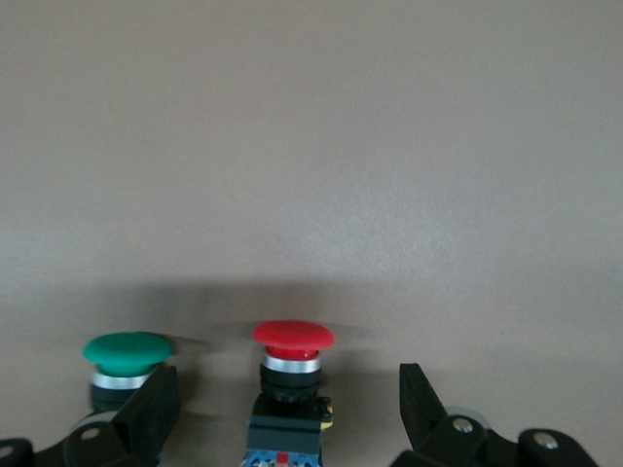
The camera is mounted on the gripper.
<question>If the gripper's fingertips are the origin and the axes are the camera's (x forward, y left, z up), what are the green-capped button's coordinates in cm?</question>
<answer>(1.1, 7.9, 0.4)</answer>
